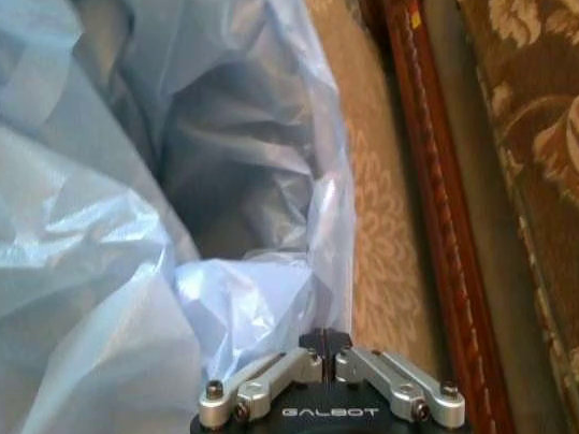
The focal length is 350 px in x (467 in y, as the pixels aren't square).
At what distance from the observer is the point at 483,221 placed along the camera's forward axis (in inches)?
24.70

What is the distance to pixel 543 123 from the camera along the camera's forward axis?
50.7 centimetres

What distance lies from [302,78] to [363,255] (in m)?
0.47

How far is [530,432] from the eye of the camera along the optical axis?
53.6 cm

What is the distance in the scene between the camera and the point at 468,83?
67.2cm

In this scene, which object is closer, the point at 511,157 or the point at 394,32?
the point at 511,157

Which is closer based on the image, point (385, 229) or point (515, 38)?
point (515, 38)

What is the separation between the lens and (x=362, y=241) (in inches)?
27.16

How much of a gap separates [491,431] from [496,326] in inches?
5.22

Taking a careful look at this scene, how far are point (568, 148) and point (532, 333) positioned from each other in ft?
0.73

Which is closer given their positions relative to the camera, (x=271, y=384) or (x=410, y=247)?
(x=271, y=384)

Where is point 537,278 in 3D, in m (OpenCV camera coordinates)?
(0.357, 0.067, 0.485)

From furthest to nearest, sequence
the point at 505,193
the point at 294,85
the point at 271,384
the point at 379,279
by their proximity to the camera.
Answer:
the point at 379,279 → the point at 505,193 → the point at 294,85 → the point at 271,384

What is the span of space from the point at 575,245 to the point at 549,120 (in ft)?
0.47

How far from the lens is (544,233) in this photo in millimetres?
486

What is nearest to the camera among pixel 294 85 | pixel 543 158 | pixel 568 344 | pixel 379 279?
pixel 294 85

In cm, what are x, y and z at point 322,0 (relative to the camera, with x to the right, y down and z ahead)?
(8.2, -39.2, 85.2)

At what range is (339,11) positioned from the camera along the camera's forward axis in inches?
34.98

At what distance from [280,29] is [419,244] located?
2.164ft

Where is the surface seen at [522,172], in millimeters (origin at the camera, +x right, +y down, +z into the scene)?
(356, -51, 519)

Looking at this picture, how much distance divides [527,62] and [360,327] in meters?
0.42

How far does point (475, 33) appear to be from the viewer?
603 millimetres

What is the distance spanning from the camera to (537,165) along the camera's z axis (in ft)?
1.66
